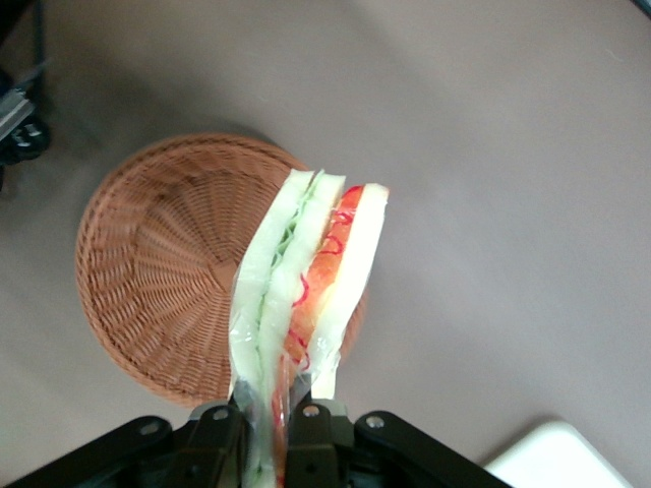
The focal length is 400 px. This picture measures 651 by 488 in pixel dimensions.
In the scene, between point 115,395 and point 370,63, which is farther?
point 115,395

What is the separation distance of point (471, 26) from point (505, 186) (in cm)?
16.3

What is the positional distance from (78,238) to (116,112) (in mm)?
138

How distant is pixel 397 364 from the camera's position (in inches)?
18.45

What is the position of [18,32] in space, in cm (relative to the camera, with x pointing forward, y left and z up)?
(39.8, 31.2, 21.9)

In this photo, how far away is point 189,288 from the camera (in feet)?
1.438

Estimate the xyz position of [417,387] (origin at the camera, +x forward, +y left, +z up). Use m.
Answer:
(0.475, -0.108, -0.168)

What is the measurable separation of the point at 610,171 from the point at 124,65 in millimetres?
518

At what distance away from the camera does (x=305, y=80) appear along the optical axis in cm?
40.1

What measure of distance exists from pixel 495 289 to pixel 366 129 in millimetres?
229

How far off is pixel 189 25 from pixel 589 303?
1.720 feet

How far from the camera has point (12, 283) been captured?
18.03 inches

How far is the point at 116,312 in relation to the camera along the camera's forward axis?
42.3 centimetres

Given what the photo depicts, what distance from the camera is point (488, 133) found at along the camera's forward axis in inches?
16.07

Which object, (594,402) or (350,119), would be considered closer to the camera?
(350,119)

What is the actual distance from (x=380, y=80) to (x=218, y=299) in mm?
292

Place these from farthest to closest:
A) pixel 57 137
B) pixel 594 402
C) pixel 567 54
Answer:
pixel 594 402 > pixel 57 137 > pixel 567 54

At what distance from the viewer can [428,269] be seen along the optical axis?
442 mm

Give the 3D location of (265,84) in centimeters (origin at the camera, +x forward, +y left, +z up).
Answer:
(40.2, 6.4, 16.8)

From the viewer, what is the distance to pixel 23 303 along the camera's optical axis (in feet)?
1.520

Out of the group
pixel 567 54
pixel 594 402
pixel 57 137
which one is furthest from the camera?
pixel 594 402

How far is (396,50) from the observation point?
393mm
